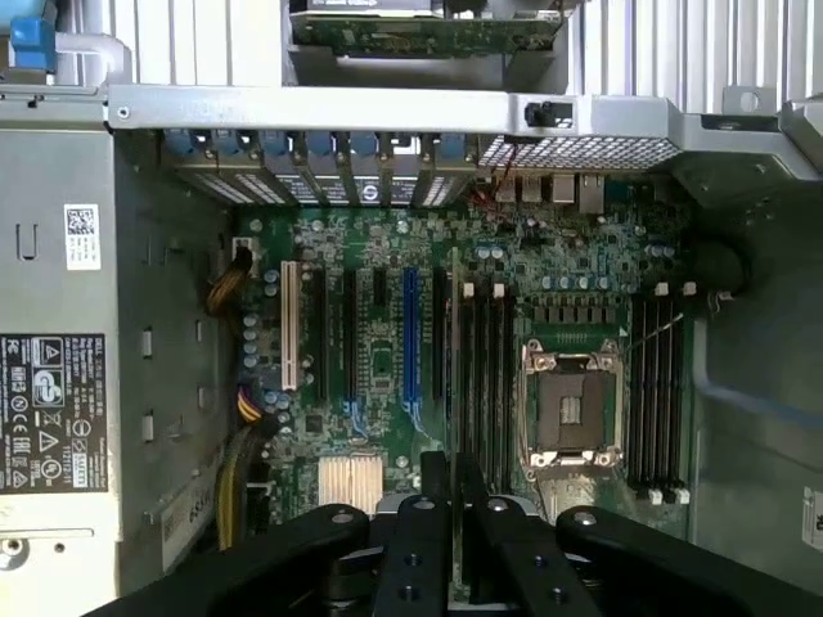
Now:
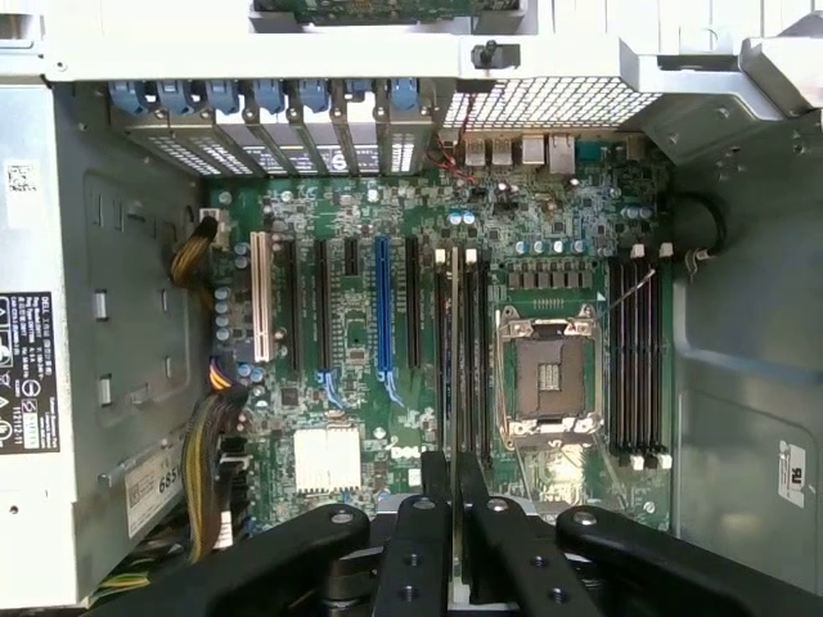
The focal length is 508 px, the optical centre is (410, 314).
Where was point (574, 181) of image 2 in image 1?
[600, 219]
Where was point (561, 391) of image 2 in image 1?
[582, 424]
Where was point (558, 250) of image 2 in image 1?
[583, 285]
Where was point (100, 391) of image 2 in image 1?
[144, 428]
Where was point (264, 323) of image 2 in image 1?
[292, 351]
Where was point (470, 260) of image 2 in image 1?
[497, 294]
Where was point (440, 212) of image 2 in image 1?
[468, 245]
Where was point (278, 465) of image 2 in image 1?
[300, 492]
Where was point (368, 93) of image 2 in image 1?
[414, 138]
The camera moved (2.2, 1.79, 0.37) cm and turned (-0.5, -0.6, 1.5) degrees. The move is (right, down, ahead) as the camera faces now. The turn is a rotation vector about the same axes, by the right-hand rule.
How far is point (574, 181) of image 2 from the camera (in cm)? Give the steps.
In image 1: (600, 219)
Lens distortion: small
With the camera's turn undone = (600, 219) rotated by (0.5, 0.6, -1.5) degrees = (604, 209)
Shift in x = 604 - 574 = 30 px
Pixels from centre = 604 - 410 = 194 px
Depth = (focal length · move right - pixels from centre · move ahead) / shift = (508 · 2.2 - 194 · 0.37) / 30 = (1117.6 - 71.78) / 30 = 1045.82 / 30 = 34.9 cm
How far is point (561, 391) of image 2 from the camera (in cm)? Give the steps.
In image 1: (582, 424)
Lens distortion: small
With the camera's turn undone = (582, 424) rotated by (0.5, 0.6, -1.5) degrees = (590, 415)
Shift in x = 590 - 561 = 29 px
Pixels from centre = 590 - 410 = 180 px
Depth = (focal length · move right - pixels from centre · move ahead) / shift = (508 · 2.2 - 180 · 0.37) / 29 = (1117.6 - 66.6) / 29 = 1051 / 29 = 36.2 cm
